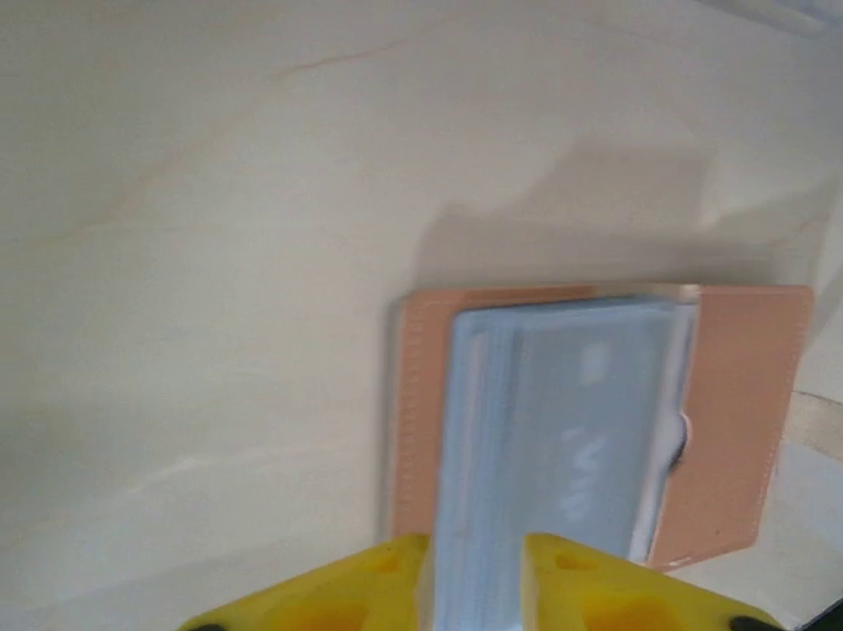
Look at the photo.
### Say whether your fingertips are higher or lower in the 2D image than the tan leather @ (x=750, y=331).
lower

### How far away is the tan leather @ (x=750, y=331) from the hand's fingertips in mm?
142 mm

